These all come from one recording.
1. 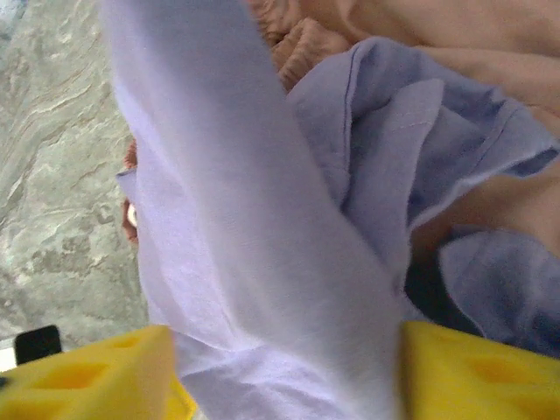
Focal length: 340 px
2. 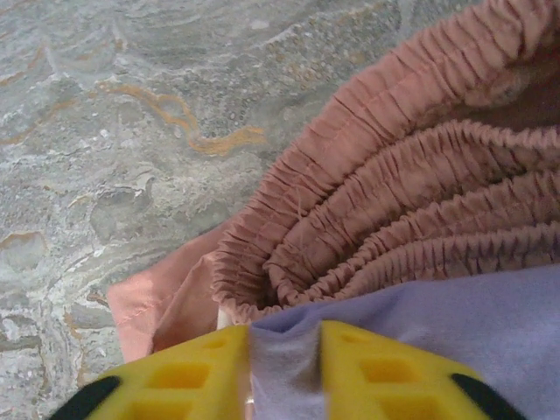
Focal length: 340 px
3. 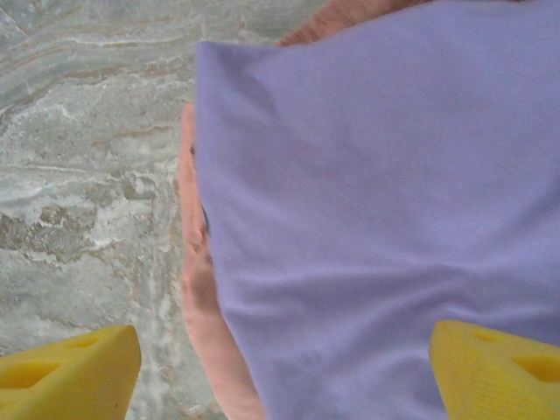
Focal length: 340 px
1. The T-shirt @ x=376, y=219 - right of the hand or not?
Yes
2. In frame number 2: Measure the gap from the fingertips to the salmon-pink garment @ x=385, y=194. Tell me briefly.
Roughly 5.3 cm.
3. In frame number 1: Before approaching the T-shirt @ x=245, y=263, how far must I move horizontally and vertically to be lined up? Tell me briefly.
The offset is 1.0 cm to the left and 2.5 cm up.
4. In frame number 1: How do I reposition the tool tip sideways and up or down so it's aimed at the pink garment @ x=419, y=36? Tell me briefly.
Shift 5.8 cm to the right and 7.7 cm up.
